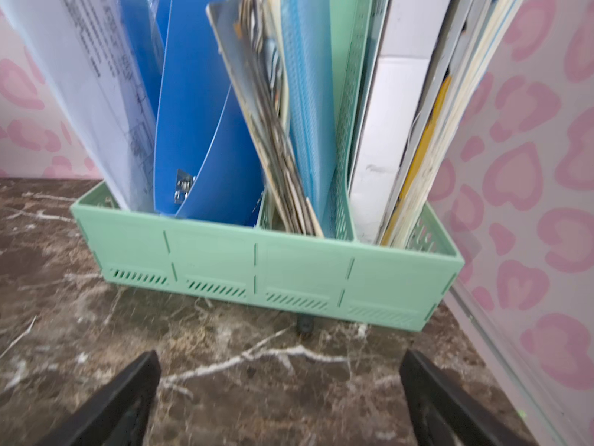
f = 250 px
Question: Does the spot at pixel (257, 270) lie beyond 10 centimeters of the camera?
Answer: yes

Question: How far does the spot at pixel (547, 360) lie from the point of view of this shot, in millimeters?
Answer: 281 millimeters

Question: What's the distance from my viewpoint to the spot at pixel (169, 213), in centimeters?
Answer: 20 centimeters

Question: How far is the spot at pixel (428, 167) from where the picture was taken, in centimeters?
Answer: 23 centimeters

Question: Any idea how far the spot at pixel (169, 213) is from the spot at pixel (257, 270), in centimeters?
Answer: 9 centimeters

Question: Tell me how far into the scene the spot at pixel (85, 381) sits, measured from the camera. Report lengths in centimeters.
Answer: 18 centimeters

